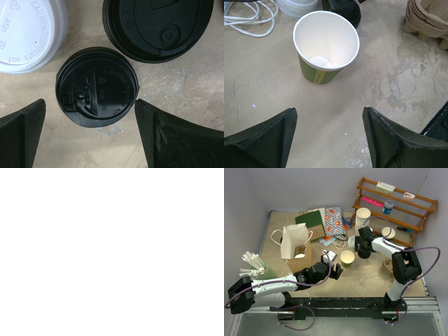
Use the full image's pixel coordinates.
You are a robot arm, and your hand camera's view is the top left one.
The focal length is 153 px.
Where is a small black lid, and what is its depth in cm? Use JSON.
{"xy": [97, 91], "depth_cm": 15.8}
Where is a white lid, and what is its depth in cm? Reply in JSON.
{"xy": [7, 35], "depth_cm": 11.3}
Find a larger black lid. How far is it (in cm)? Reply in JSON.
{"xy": [157, 28], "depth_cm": 11.8}
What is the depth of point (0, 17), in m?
0.108
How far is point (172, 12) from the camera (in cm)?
11.5
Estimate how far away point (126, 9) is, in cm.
11.3
